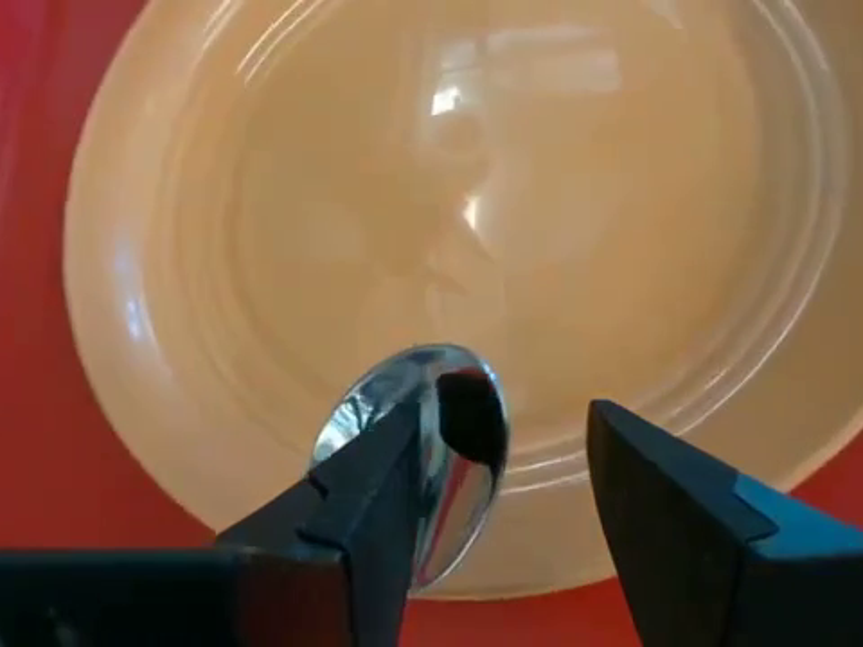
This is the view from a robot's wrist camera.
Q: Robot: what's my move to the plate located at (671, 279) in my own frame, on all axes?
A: 49 mm to the right, then 12 mm up, then 58 mm forward
